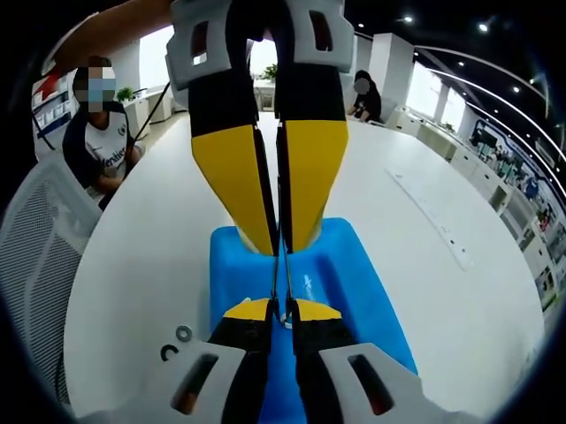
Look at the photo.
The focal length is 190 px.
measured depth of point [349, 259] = 15.5 centimetres.
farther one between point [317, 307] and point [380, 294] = Point [380, 294].
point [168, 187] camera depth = 26.1 centimetres.
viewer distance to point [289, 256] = 18.4 centimetres.
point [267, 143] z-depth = 40.9 centimetres.
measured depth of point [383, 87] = 275.5 centimetres.
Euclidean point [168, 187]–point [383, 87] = 421.5 centimetres.
